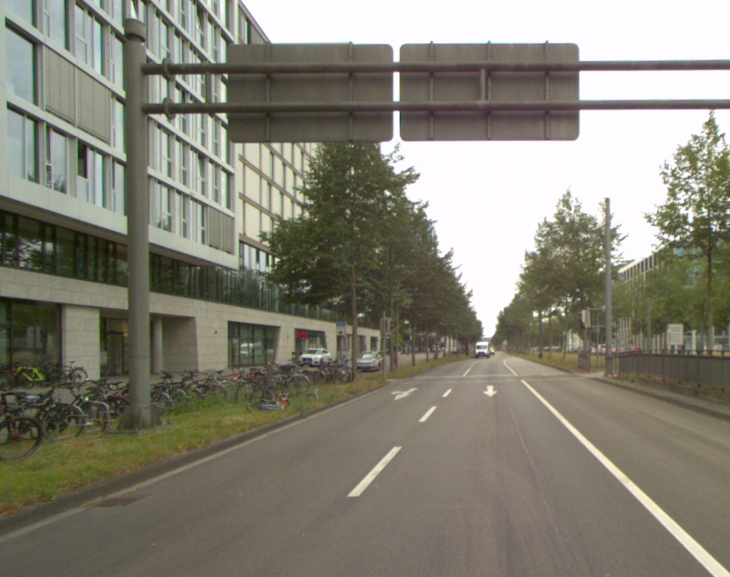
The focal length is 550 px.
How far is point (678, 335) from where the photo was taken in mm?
70836

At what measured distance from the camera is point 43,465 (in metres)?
9.00

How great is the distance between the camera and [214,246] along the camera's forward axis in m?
37.4

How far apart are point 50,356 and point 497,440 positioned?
2721cm

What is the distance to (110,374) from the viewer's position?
34665 mm

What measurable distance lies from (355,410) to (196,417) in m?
4.08

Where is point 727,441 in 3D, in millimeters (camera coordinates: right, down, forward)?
(6049, 2501, 7964)

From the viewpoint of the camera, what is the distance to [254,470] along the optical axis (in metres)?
8.51

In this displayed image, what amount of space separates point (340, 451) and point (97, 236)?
2475 cm

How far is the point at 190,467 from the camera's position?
28.8 ft

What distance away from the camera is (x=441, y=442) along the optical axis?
9679 millimetres

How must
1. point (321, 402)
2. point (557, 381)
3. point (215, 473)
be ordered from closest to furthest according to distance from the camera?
point (215, 473) < point (321, 402) < point (557, 381)

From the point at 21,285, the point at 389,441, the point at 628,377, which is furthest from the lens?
the point at 21,285

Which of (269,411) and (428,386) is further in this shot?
(428,386)

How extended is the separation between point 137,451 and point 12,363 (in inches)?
773

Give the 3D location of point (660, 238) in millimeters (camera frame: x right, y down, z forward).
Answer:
(7648, -1374, 13226)

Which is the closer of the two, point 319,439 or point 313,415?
point 319,439

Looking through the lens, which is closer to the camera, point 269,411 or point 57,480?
point 57,480

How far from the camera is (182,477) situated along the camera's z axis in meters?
8.39

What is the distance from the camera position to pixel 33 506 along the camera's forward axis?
20.7 ft

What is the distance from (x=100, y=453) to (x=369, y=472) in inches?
180

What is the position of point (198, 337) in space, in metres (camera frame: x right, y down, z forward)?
(-10.25, 3.33, 39.00)

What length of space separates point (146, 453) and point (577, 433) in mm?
7198
